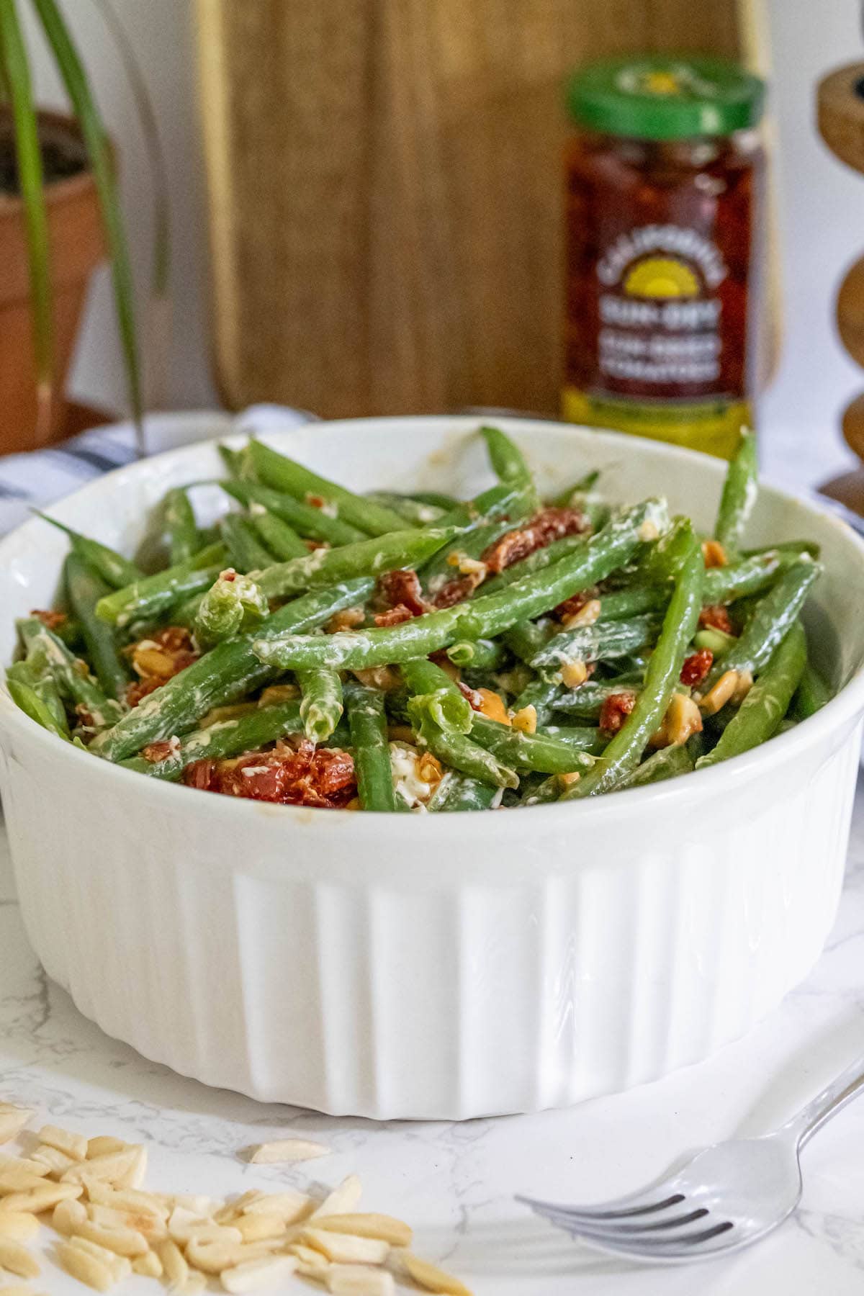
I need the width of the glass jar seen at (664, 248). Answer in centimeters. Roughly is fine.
About 7 cm.

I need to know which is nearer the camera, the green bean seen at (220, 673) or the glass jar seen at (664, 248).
The green bean sits closer.

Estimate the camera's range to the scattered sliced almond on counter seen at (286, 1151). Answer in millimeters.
That's 554 mm.

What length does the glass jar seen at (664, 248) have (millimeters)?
It's 127 mm long.

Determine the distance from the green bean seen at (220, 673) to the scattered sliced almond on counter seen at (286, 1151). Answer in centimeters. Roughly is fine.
Approximately 12 cm.

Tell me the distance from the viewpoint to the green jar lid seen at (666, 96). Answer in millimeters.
789 mm.

